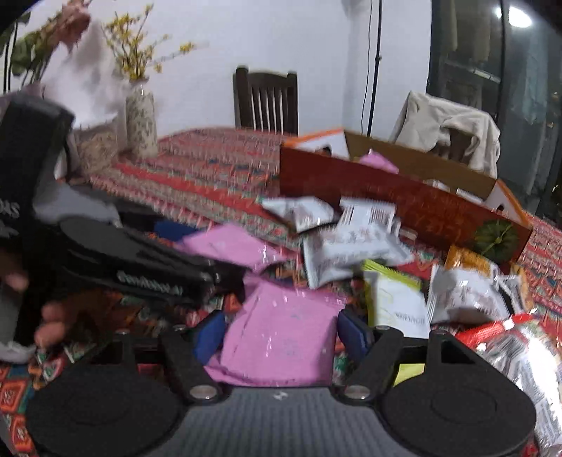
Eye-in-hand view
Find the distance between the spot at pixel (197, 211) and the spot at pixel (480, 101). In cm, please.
237 cm
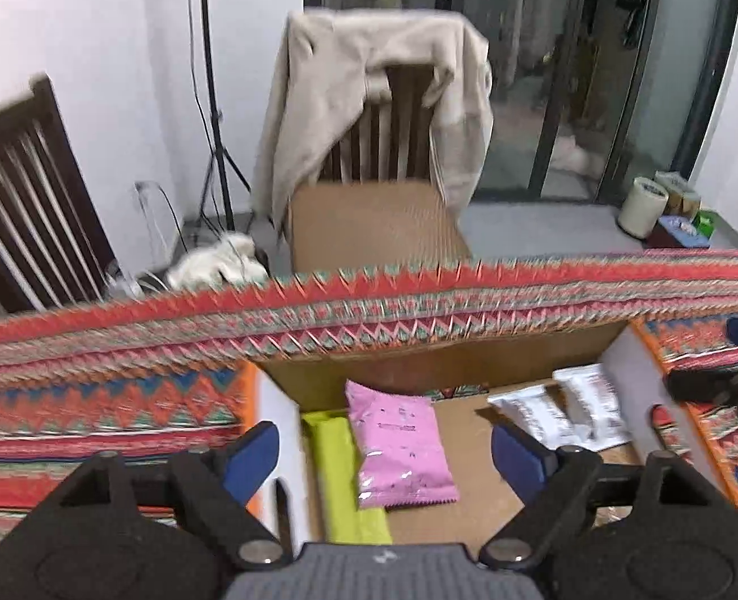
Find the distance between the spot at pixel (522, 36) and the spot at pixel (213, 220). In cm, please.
156 cm
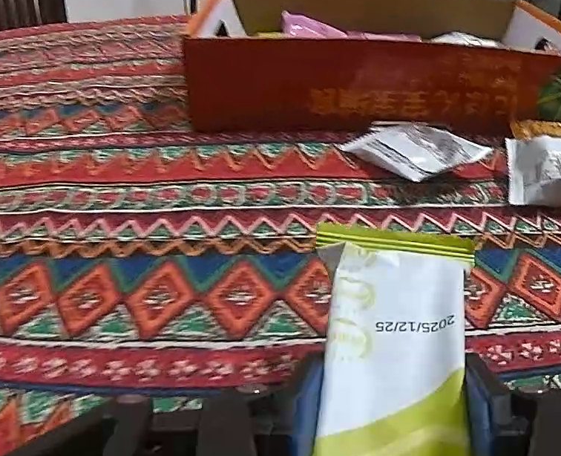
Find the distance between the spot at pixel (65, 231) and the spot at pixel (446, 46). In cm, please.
27 cm
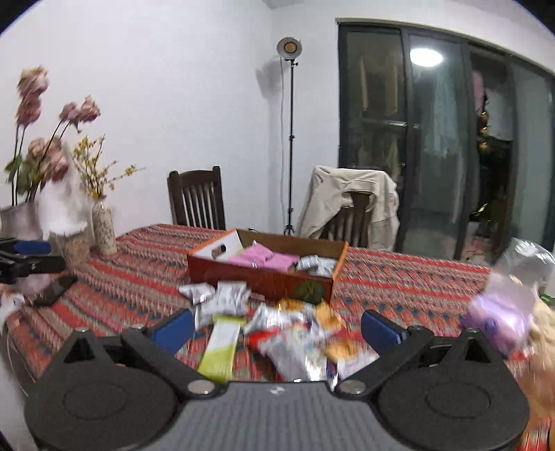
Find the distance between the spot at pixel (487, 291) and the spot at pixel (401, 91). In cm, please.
199 cm
